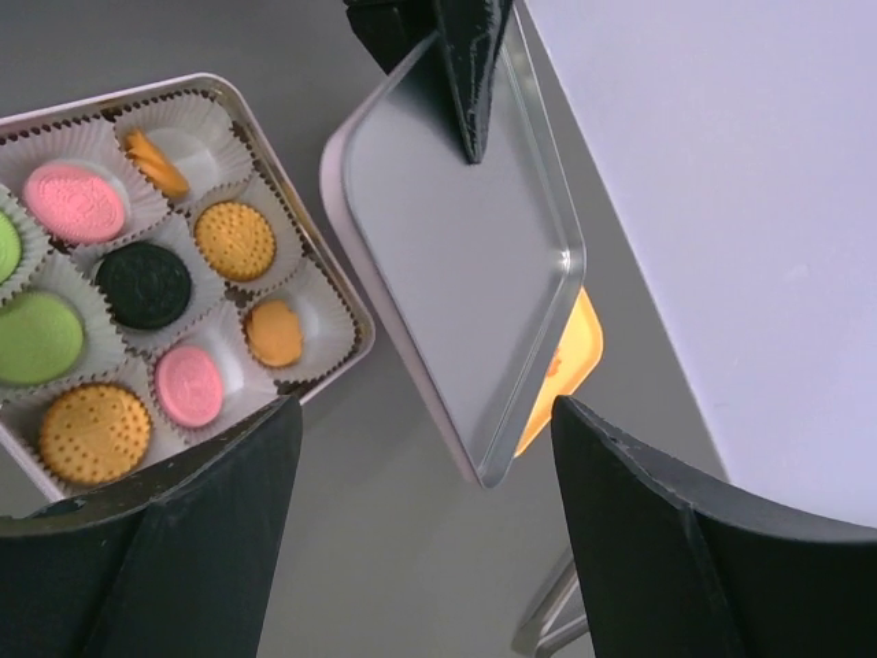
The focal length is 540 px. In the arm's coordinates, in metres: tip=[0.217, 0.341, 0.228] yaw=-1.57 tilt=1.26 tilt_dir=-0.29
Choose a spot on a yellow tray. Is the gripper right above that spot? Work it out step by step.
Yellow tray: pixel (580, 350)
Where the gripper would land: (178, 444)
Gap right in the picture ≈ 0.384 m
Gap up in the picture ≈ 0.117 m
Picture right, in the arm's axes = (cos(yaw), sin(yaw)) = (cos(-1.57), sin(-1.57)) = (0.001, -1.000)
Picture up, in the arm's axes = (-sin(yaw), cos(yaw)) = (1.000, 0.001)
Move = gap right × picture right + gap up × picture up = 0.384 × (0.001, -1.000) + 0.117 × (1.000, 0.001) = (0.117, -0.384) m
Target = tip + move = (0.217, 0.341) + (0.117, -0.384) = (0.334, -0.043) m
Length of the move = √(0.117² + (-0.384)²) = 0.401 m
Lined up (within 0.02 m)? 0.401 ≥ 0.02, so no
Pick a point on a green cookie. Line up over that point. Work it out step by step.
Green cookie: pixel (41, 329)
Where the gripper would land: (178, 444)
Gap right in the picture ≈ -0.075 m
Gap up in the picture ≈ 0.047 m
Picture right, in the arm's axes = (cos(yaw), sin(yaw)) = (cos(-1.57), sin(-1.57)) = (0.001, -1.000)
Picture up, in the arm's axes = (-sin(yaw), cos(yaw)) = (1.000, 0.001)
Move = gap right × picture right + gap up × picture up = -0.075 × (0.001, -1.000) + 0.047 × (1.000, 0.001) = (0.047, 0.075) m
Target = tip + move = (0.217, 0.341) + (0.047, 0.075) = (0.264, 0.416) m
Length of the move = √(0.047² + 0.075²) = 0.089 m
Lined up before the move (within 0.02 m)? 0.089 ≥ 0.02, so no
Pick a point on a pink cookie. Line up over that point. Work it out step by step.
Pink cookie: pixel (69, 198)
Where the gripper would land: (178, 444)
Gap right in the picture ≈ -0.076 m
Gap up in the picture ≈ 0.114 m
Picture right, in the arm's axes = (cos(yaw), sin(yaw)) = (cos(-1.57), sin(-1.57)) = (0.001, -1.000)
Picture up, in the arm's axes = (-sin(yaw), cos(yaw)) = (1.000, 0.001)
Move = gap right × picture right + gap up × picture up = -0.076 × (0.001, -1.000) + 0.114 × (1.000, 0.001) = (0.114, 0.076) m
Target = tip + move = (0.217, 0.341) + (0.114, 0.076) = (0.331, 0.417) m
Length of the move = √(0.114² + 0.076²) = 0.137 m
Lined up before the move (within 0.02 m)? 0.137 ≥ 0.02, so no
